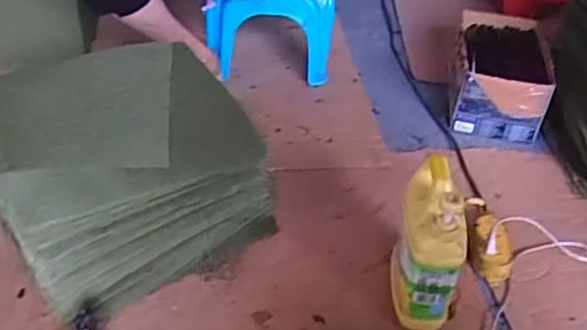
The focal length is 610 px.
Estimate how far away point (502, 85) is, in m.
1.235
